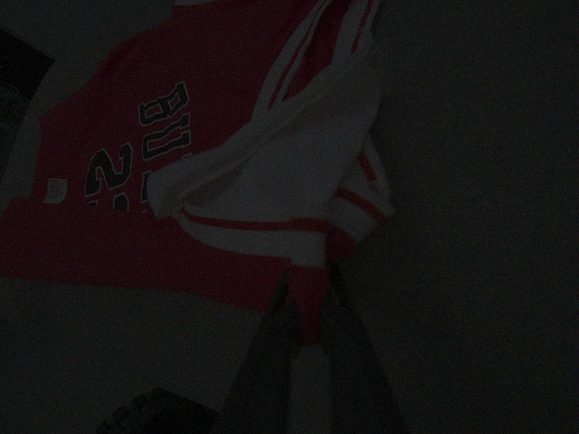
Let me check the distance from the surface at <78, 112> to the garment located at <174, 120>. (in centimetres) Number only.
16.7
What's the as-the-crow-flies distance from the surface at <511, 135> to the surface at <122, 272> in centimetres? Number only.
22.8
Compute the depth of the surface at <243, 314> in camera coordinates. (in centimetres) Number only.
16.2
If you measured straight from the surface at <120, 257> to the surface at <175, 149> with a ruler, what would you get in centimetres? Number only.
8.1
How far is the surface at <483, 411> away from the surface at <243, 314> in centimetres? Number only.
11.3
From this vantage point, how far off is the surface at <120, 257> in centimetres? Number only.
20.5
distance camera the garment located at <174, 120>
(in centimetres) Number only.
21.4
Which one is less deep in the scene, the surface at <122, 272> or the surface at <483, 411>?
surface at <483, 411>
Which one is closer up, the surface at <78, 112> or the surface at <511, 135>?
surface at <511, 135>
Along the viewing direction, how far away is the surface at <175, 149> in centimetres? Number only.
20.6
